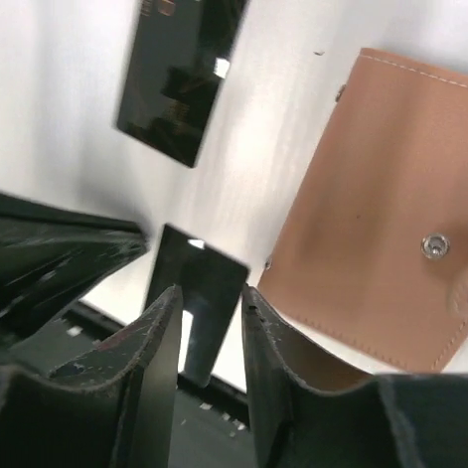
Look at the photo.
The lateral offset of the brown card holder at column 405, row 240 from the gripper fingertips is 2.7 inches to the right.
The forward distance from the fingertips along the tool axis to the brown card holder is 0.3 inches.
Measured along the approach axis, the fingertips are short of the black credit card at column 185, row 37 by 3.9 inches.
